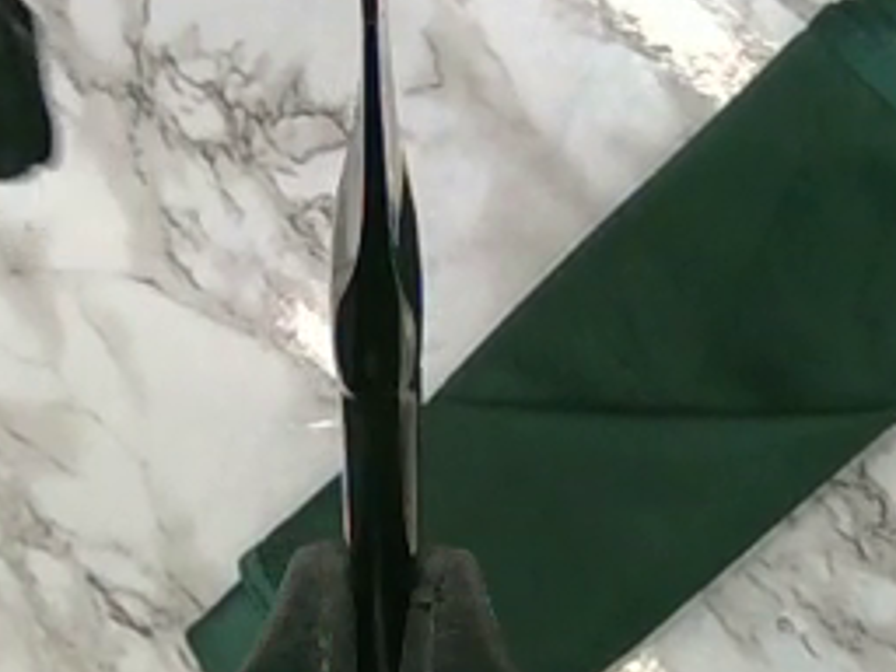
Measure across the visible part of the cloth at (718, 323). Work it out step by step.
Actual size: about 8.2 cm
Edge pixels: (612, 213), (848, 457)
Size in pixels = sqrt((848 - 612)^2 + (457 - 213)^2) = 339 px
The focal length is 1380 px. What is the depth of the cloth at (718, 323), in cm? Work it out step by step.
Distance = focal length * actual size / size in pixels = 1380 * 8.2 / 339 = 33.4 cm
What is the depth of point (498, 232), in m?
0.377
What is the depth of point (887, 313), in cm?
30.9
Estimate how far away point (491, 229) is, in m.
0.378
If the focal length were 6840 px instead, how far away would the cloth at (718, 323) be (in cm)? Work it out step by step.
Distance = focal length * actual size / size in pixels = 6840 * 8.2 / 339 = 165.5 cm
